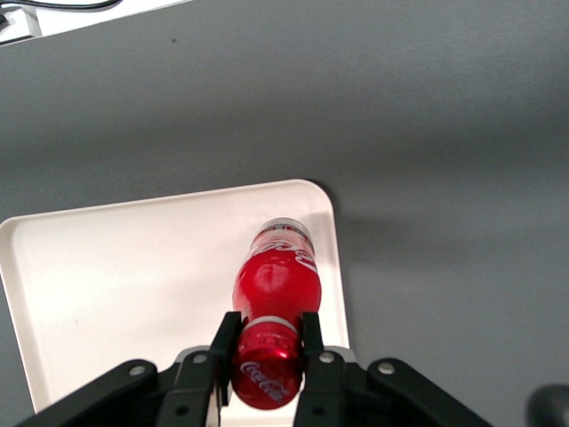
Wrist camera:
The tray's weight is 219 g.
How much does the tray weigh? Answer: 219 g
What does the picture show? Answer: A black robotic gripper holds a red bottle over a pale tray on a grey surface.
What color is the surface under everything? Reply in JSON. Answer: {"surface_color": "grey"}
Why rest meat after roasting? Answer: Resting helps the meat keep its juices when it is sliced.
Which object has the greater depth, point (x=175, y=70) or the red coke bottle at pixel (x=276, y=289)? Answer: point (x=175, y=70)
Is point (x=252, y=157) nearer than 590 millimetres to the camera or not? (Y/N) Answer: Y
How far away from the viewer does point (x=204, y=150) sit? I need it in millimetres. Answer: 346
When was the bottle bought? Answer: I can't tell from the photo when it was bought.
